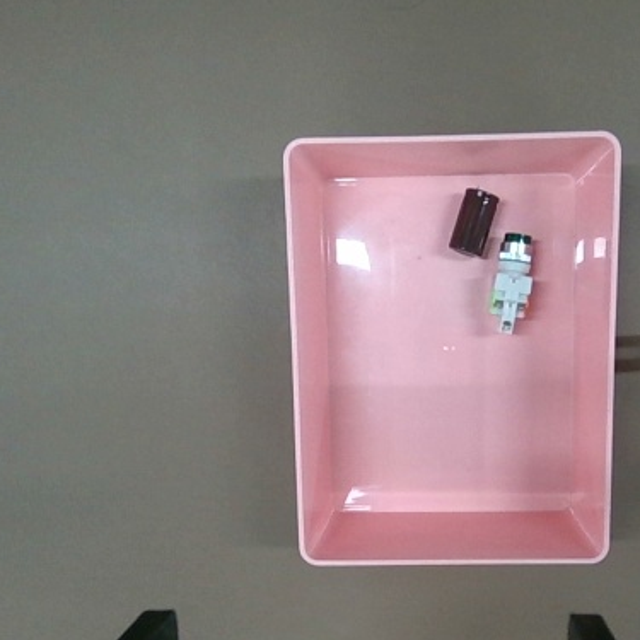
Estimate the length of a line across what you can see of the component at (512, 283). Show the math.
True size ≈ 8.2 cm
Edges: (503, 333), (522, 234)
Size in pixels = √((522 - 503)² + (333 - 234)²) = 101 px
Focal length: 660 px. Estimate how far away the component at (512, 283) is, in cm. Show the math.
Distance = focal length × true size / size in pixels = 660 × 8.2 / 101 = 53.6 cm
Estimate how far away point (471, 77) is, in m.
0.555
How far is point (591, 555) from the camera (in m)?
0.517
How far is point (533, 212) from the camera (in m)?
0.570
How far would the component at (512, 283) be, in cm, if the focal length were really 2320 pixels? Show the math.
Distance = focal length × true size / size in pixels = 2320 × 8.2 / 101 = 188.4 cm
